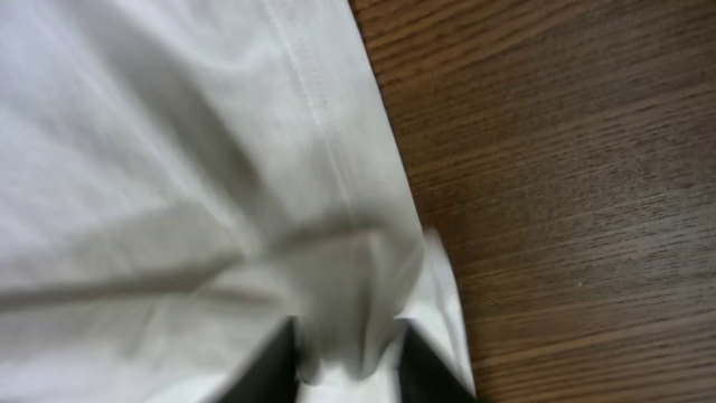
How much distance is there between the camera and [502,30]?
116 millimetres

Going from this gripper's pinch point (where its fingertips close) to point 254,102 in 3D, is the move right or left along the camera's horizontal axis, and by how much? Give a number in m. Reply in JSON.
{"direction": "left", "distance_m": 0.036}

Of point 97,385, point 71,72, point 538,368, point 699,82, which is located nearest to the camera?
point 699,82

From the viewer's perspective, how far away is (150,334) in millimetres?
173

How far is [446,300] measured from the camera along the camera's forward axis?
0.15 m

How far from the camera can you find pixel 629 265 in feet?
0.45

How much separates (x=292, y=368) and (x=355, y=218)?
7.5 centimetres

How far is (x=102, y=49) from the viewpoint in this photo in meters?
0.13

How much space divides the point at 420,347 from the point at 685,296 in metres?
0.13

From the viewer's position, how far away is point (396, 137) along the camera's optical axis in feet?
0.43

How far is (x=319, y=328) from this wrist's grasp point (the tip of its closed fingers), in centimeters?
6.9

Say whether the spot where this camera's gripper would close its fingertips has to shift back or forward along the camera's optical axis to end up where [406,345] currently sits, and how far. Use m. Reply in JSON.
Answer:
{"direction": "back", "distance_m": 0.020}

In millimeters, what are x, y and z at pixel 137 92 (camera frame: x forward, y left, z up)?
(134, 81, 40)

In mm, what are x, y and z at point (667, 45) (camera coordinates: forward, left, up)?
(112, -97, 48)

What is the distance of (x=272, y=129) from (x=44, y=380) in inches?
7.54

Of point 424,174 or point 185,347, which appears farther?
point 185,347

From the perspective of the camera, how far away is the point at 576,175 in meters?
0.13

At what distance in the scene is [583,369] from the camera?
0.15m

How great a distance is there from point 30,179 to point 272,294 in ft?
0.38

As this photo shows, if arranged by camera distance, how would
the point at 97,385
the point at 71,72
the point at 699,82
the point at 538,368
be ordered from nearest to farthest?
the point at 699,82 < the point at 71,72 < the point at 538,368 < the point at 97,385

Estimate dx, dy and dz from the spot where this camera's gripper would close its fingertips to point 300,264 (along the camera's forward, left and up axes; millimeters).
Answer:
(55, 22, 8)

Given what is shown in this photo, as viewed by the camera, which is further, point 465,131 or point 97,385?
point 97,385

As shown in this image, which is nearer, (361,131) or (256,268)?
(361,131)

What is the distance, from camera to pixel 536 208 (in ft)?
0.44

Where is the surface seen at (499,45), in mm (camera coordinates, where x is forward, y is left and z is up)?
(117, -47, 51)

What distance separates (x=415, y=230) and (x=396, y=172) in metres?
0.02

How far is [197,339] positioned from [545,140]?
0.561 ft
